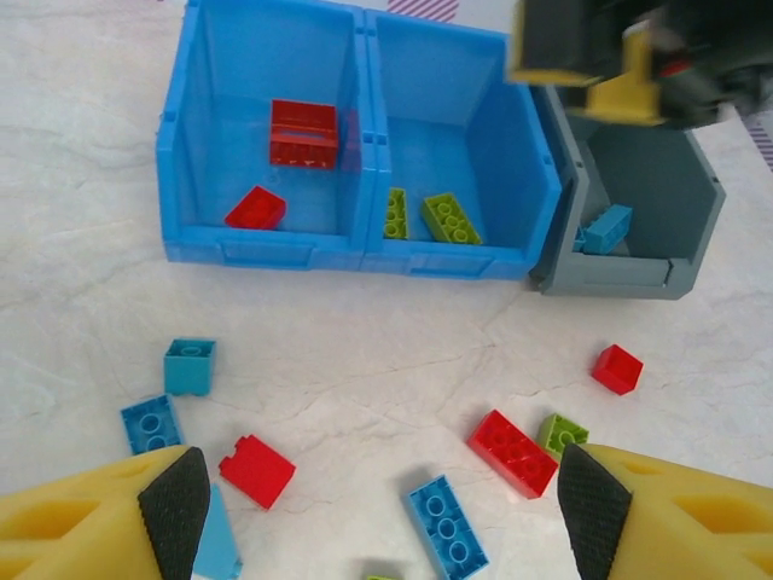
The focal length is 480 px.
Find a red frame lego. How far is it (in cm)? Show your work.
Position in the image: (513, 456)
Endpoints: (479, 425), (547, 485)
Span in the image = √((547 - 479)² + (485 - 425)²) = 91 px
True span ≈ 6.6 cm
Depth = focal length × true span / span in the image = 480 × 6.6 / 91 = 34.8 cm
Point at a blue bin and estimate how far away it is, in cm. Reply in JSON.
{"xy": [457, 129], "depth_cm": 54.9}
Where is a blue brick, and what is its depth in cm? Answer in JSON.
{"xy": [436, 510], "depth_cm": 33.2}
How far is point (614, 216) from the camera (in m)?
0.489
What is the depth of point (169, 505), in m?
0.077
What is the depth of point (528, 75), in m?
0.238
